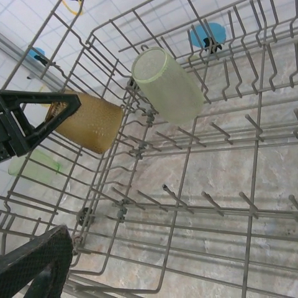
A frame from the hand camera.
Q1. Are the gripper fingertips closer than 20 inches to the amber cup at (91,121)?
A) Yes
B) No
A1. A) Yes

